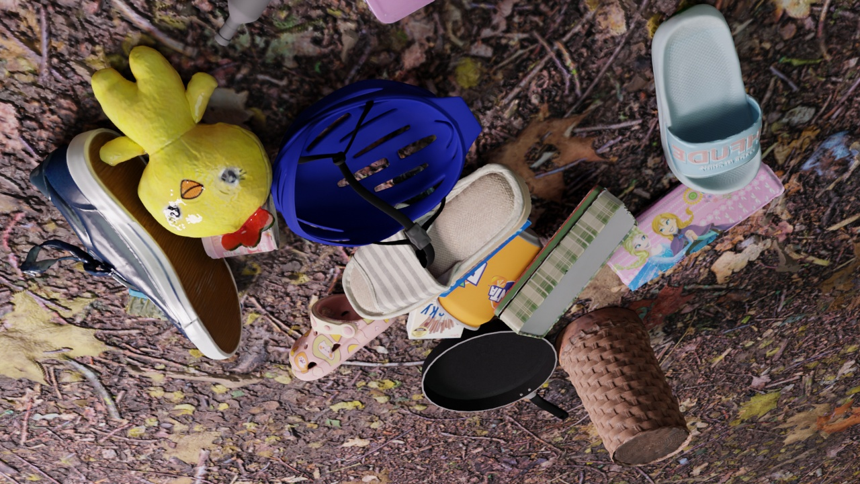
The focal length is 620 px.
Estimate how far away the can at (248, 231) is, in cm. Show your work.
Edges: (207, 254), (275, 211)
Real size across the view ≈ 9.1 cm
Size in the image = sqrt((275 - 207)^2 + (254 - 211)^2) = 80 px
Distance from the camera = focal length * real size / size in the image = 620 * 9.1 / 80 = 70.5 cm
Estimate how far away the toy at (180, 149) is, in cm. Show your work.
Edges: (100, 69), (257, 245)
Real size across the view ≈ 23.0 cm
Size in the image = sqrt((257 - 100)^2 + (245 - 69)^2) = 236 px
Distance from the camera = focal length * real size / size in the image = 620 * 23.0 / 236 = 60.4 cm
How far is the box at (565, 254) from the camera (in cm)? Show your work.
Edges: (620, 200), (513, 331)
Real size across the view ≈ 21.3 cm
Size in the image = sqrt((620 - 513)^2 + (331 - 200)^2) = 169 px
Distance from the camera = focal length * real size / size in the image = 620 * 21.3 / 169 = 78.1 cm
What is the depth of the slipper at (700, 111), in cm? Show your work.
Edges: (697, 4), (720, 193)
Real size across the view ≈ 21.1 cm
Size in the image = sqrt((720 - 697)^2 + (193 - 4)^2) = 190 px
Distance from the camera = focal length * real size / size in the image = 620 * 21.1 / 190 = 68.9 cm
